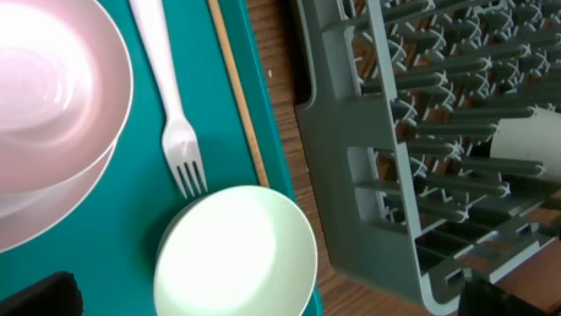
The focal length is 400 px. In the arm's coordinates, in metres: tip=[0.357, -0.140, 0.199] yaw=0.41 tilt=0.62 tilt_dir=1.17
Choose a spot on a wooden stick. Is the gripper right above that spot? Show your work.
Wooden stick: pixel (251, 139)
Spot straight below the gripper: (135, 189)
Error right in the picture ≈ 0.087 m
Error up in the picture ≈ 0.034 m
Picture right, in the arm's axes = (cos(yaw), sin(yaw)) = (cos(0.41), sin(0.41)) = (0.917, 0.399)
Picture up, in the arm's axes = (-sin(yaw), cos(yaw)) = (-0.399, 0.917)
Move = error right * picture right + error up * picture up = 0.087 * (0.917, 0.399) + 0.034 * (-0.399, 0.917) = (0.066, 0.066) m
New position = tip + move = (0.357, -0.140) + (0.066, 0.066) = (0.423, -0.074) m
Length of the move = sqrt(0.066^2 + 0.066^2) = 0.093 m
Lined up (within 0.02 m)? 0.093 >= 0.02, so no
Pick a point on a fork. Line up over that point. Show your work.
Fork: pixel (178, 139)
Spot straight below the gripper: (135, 189)
Error right in the picture ≈ 0.028 m
Error up in the picture ≈ 0.035 m
Picture right, in the arm's axes = (cos(yaw), sin(yaw)) = (cos(0.41), sin(0.41)) = (0.917, 0.399)
Picture up, in the arm's axes = (-sin(yaw), cos(yaw)) = (-0.399, 0.917)
Move = error right * picture right + error up * picture up = 0.028 * (0.917, 0.399) + 0.035 * (-0.399, 0.917) = (0.012, 0.043) m
New position = tip + move = (0.357, -0.140) + (0.012, 0.043) = (0.369, -0.097) m
Length of the move = sqrt(0.012^2 + 0.043^2) = 0.045 m
Lined up to begin with (within 0.02 m)? 0.045 >= 0.02, so no
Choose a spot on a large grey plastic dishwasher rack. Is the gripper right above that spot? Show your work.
Large grey plastic dishwasher rack: pixel (469, 27)
Spot straight below the gripper: (135, 189)
Error right in the picture ≈ 0.303 m
Error up in the picture ≈ 0.143 m
Picture right, in the arm's axes = (cos(yaw), sin(yaw)) = (cos(0.41), sin(0.41)) = (0.917, 0.399)
Picture up, in the arm's axes = (-sin(yaw), cos(yaw)) = (-0.399, 0.917)
Move = error right * picture right + error up * picture up = 0.303 * (0.917, 0.399) + 0.143 * (-0.399, 0.917) = (0.221, 0.252) m
New position = tip + move = (0.357, -0.140) + (0.221, 0.252) = (0.578, 0.112) m
Length of the move = sqrt(0.221^2 + 0.252^2) = 0.335 m
Lined up (within 0.02 m)? 0.335 >= 0.02, so no
